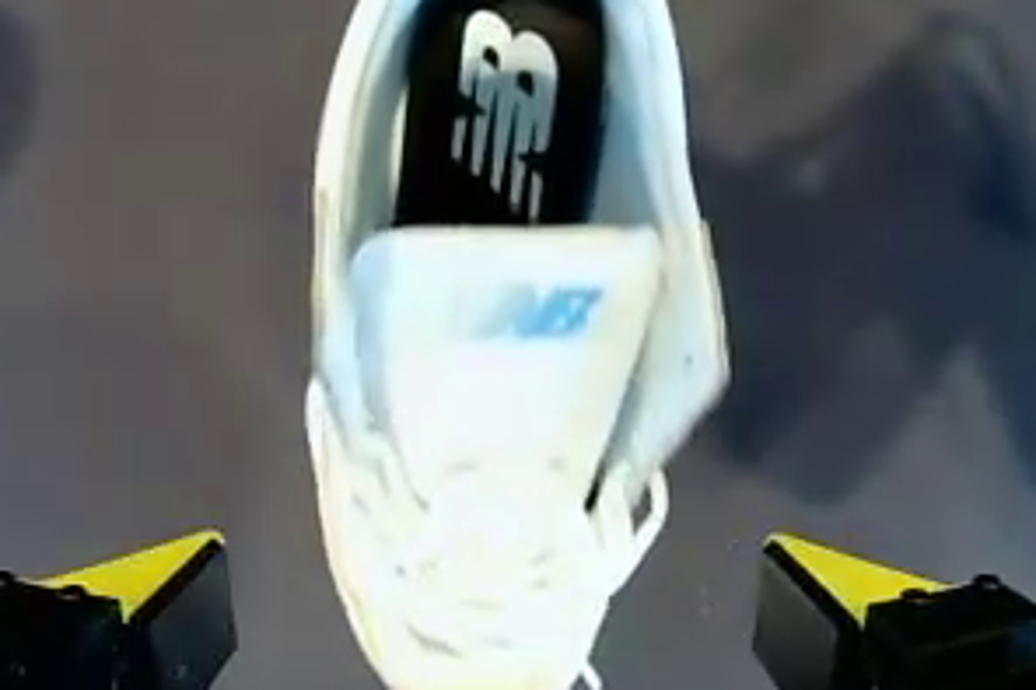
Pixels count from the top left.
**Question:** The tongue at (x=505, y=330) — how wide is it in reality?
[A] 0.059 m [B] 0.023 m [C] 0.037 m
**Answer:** [A]

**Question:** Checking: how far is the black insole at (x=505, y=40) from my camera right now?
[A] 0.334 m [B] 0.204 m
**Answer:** [B]

